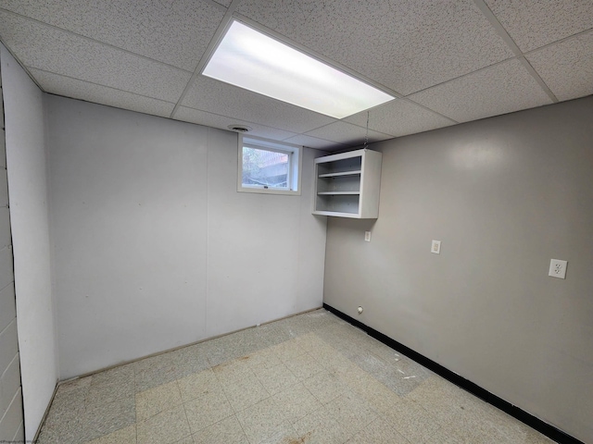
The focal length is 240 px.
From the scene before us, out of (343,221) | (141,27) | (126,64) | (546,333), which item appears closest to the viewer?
(141,27)

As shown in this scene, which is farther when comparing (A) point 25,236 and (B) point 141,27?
(A) point 25,236

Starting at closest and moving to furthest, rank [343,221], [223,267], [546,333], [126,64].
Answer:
[126,64] → [546,333] → [223,267] → [343,221]

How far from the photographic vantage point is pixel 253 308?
2.93m

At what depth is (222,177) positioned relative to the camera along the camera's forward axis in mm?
2562

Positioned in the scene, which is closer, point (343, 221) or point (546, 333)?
point (546, 333)

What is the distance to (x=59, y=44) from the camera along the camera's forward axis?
117 centimetres

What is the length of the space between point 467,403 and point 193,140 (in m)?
3.33

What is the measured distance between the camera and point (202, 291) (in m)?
2.55

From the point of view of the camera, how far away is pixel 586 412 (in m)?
1.53

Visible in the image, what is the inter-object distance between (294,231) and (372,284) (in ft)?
3.88

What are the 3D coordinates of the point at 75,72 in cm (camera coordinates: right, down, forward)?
(-133, -90, 144)

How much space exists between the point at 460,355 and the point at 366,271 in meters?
1.17

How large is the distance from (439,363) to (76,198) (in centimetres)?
348

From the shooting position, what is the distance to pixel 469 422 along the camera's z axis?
68.4 inches

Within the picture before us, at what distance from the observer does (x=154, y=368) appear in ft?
7.11

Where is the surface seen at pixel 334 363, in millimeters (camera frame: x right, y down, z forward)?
(366, 1387, 2320)

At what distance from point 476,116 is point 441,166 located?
47cm

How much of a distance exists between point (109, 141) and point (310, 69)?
1.75m

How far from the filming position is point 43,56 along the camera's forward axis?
50.2 inches

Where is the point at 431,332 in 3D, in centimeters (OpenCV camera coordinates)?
(131, 108, 231)

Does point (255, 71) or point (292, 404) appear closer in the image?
point (255, 71)

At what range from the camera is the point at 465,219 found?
2.07 m
